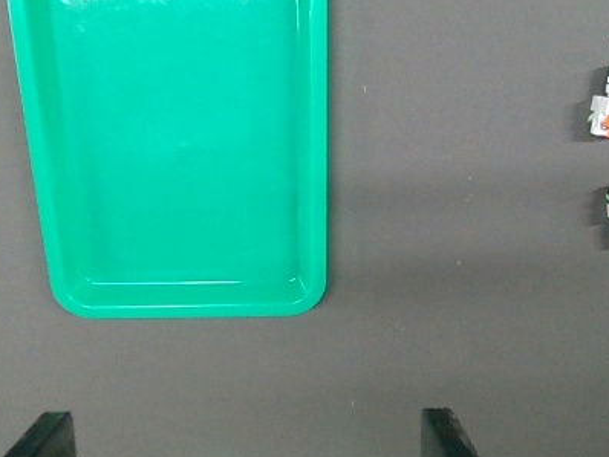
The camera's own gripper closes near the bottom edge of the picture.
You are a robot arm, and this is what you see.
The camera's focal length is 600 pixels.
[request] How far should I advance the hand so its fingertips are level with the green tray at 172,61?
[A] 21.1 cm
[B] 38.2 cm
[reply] B
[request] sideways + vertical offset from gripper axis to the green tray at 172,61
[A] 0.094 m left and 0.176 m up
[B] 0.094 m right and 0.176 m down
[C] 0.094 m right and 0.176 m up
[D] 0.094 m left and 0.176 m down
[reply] A
